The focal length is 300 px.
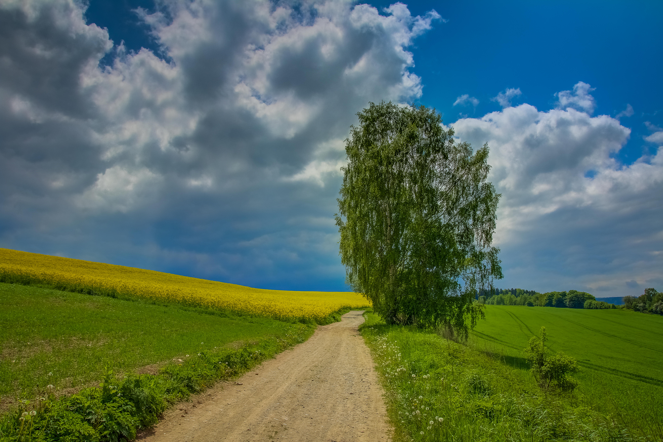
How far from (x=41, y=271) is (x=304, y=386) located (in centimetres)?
2875

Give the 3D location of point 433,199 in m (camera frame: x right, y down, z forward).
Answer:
(7.76, -1.61, 23.17)

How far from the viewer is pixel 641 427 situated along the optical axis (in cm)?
610

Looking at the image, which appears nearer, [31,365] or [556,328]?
[31,365]

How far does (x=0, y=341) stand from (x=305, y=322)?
18.9 metres

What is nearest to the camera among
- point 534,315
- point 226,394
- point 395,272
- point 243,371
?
point 226,394

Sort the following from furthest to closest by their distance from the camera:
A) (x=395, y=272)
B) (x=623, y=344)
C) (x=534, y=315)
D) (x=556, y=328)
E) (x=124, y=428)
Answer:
(x=534, y=315), (x=556, y=328), (x=623, y=344), (x=395, y=272), (x=124, y=428)

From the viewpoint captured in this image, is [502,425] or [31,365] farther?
[31,365]

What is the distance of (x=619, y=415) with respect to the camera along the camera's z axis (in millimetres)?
6473

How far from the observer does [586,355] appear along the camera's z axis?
2709cm

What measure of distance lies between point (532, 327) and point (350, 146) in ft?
113

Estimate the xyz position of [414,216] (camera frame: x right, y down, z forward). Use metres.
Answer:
(6.31, -0.36, 23.06)

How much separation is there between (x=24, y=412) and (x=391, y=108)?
2668cm

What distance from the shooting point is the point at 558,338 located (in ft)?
112

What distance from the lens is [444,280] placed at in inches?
877

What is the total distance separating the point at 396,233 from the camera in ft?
78.0

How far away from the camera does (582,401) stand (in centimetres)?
1152

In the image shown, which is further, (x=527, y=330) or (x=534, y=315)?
(x=534, y=315)

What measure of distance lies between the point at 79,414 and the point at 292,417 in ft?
13.2

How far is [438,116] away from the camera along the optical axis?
2458 centimetres

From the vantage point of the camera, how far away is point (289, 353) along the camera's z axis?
584 inches

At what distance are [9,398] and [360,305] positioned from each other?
5364cm

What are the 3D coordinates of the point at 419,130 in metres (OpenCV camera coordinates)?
(7.09, -7.28, 24.48)
